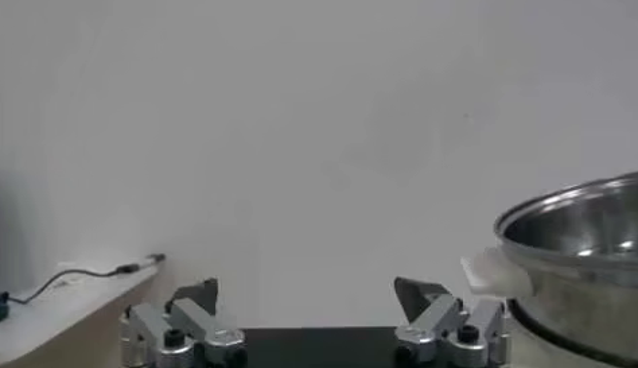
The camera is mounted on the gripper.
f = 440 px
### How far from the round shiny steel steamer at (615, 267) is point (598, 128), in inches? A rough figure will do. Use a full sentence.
A string stretched from point (598, 128) to the round shiny steel steamer at (615, 267) would measure 19 in.

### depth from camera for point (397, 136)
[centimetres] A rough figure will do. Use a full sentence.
The distance from the camera to point (397, 136) is 71 cm.

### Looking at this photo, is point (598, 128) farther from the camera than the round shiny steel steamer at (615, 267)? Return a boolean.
true

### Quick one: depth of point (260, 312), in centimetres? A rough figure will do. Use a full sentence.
The camera is separated from point (260, 312) by 76 cm.

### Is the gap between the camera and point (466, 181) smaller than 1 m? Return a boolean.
true

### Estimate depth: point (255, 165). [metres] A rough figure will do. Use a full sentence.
The estimated depth of point (255, 165) from the camera is 0.74 m.

